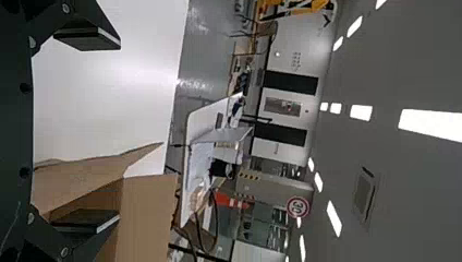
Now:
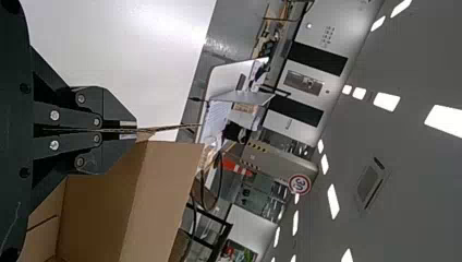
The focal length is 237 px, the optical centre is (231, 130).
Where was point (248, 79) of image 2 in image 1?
[226, 115]
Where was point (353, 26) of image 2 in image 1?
[317, 49]
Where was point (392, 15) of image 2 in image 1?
[348, 35]
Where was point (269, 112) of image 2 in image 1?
[255, 140]
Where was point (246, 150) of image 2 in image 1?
[239, 181]
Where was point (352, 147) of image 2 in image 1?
[340, 161]
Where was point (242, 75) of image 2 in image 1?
[219, 114]
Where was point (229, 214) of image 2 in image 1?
[233, 252]
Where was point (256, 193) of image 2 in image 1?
[257, 224]
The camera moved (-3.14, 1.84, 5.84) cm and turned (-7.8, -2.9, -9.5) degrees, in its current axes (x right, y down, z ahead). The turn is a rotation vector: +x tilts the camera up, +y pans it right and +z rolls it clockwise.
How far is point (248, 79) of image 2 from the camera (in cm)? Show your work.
In image 1: (226, 115)
Lens distortion: small
Without the rotation = (226, 115) rotated by (7.8, 2.9, 9.5) degrees = (243, 83)
Parallax in x = 243 - 248 = -5 px, too small to triangulate
Depth by eye ≈ 160.7 cm
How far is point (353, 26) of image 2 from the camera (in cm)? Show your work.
In image 1: (317, 49)
Lens distortion: small
Without the rotation = (317, 49) rotated by (7.8, 2.9, 9.5) degrees = (352, 27)
Parallax in x = 352 - 353 = -1 px, too small to triangulate
Depth by eye ≈ 897.4 cm
